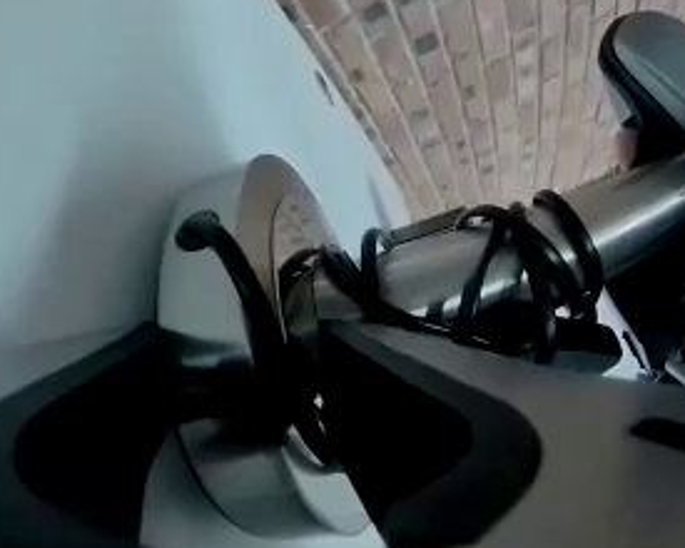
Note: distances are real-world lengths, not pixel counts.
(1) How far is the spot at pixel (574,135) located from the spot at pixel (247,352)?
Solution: About 114.8 centimetres
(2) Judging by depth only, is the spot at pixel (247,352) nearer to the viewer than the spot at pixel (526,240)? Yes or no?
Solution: Yes
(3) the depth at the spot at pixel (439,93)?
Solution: About 68.2 centimetres
